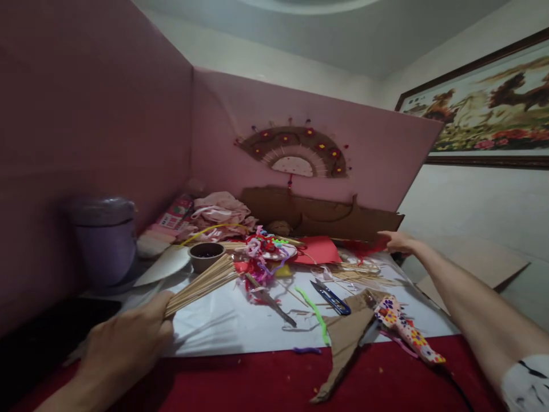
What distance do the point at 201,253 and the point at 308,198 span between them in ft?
1.300

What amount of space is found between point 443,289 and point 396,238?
186 mm

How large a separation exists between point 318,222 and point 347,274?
0.826 feet

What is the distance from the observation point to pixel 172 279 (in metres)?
0.395

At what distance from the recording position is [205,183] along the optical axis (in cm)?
63.9

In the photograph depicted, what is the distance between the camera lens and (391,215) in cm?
65.2

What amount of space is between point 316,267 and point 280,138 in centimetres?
51.4

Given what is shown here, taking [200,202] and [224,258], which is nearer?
[224,258]

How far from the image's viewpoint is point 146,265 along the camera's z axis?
1.360ft

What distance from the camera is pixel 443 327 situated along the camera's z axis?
0.310 metres

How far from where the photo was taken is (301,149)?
1.857ft

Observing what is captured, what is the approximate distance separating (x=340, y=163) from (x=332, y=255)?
0.394 m

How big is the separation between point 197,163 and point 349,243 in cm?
61.8

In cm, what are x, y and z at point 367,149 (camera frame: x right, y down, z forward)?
(30.8, -24.7, 55.9)

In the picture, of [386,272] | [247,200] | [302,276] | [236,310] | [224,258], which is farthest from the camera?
[247,200]

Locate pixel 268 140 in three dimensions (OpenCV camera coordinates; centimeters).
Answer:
(-1.5, -26.6, 55.7)

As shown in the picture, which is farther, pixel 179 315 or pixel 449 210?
pixel 449 210

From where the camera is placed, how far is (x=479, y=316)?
0.629ft

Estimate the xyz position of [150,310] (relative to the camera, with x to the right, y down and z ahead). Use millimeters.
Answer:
(-145, 165, 229)

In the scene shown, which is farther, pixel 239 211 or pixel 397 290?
pixel 239 211

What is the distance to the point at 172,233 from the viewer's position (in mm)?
484

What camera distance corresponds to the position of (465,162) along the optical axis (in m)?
1.146

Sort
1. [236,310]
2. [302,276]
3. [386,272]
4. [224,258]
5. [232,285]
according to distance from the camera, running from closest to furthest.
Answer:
1. [224,258]
2. [236,310]
3. [232,285]
4. [302,276]
5. [386,272]
